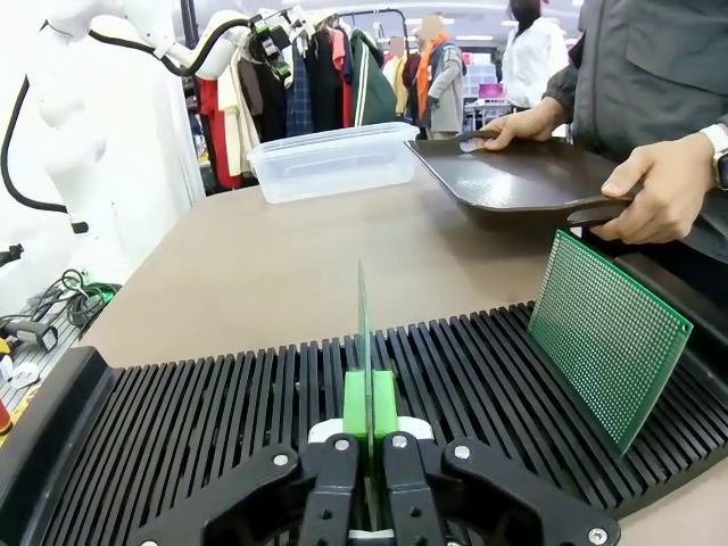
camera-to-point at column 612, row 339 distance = 7.2 inches
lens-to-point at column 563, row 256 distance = 9.1 inches
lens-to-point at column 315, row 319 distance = 14.1 inches
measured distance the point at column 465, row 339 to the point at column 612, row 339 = 4.2 inches
